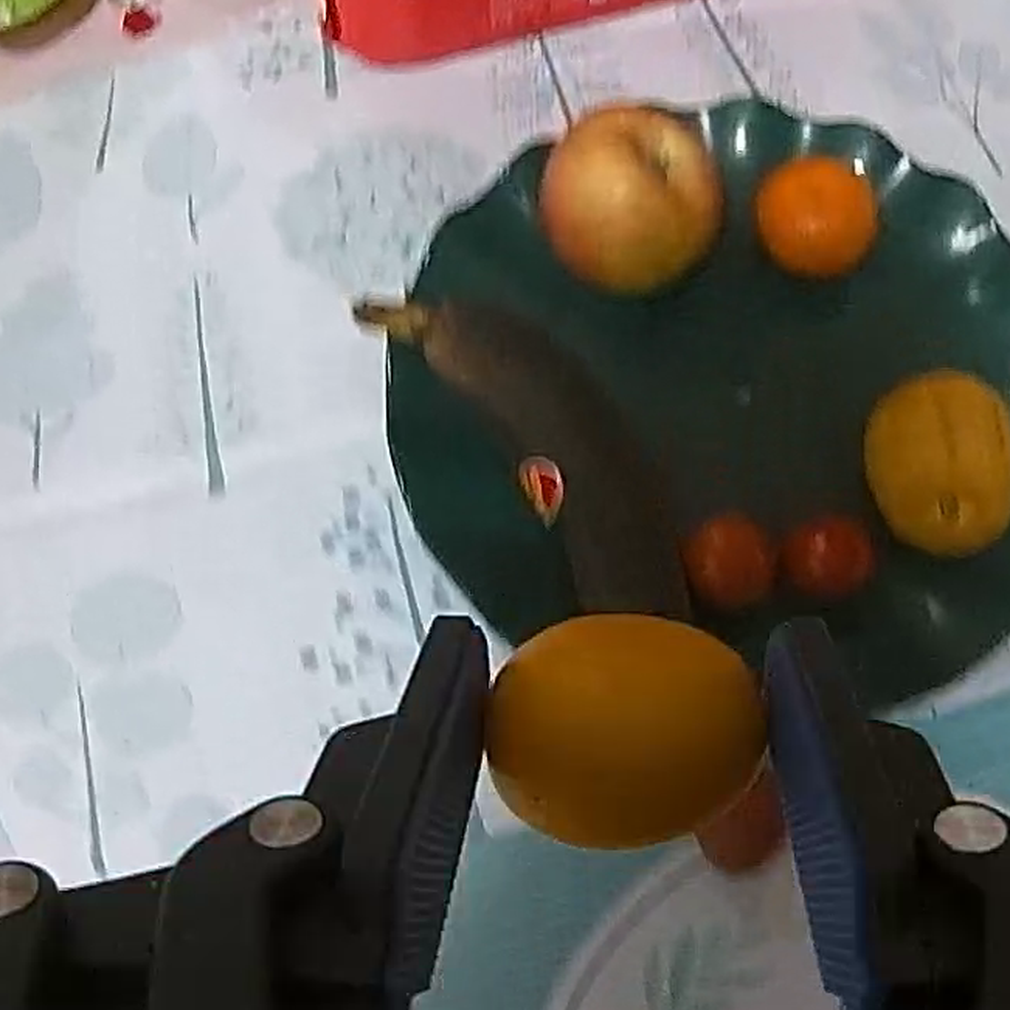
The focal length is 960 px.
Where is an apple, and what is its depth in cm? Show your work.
Position in the image: (630, 191)
Endpoints: (631, 106), (631, 294)
Span in pixels = 294 - 106 = 188 px
Physical span ~ 6.4 cm
Distance = focal length * physical span / span in pixels = 960 * 6.4 / 188 = 32.7 cm
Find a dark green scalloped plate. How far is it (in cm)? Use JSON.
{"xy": [751, 373], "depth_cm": 33.2}
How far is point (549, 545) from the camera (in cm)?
29.2
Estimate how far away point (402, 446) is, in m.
0.29
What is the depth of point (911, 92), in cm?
41.1
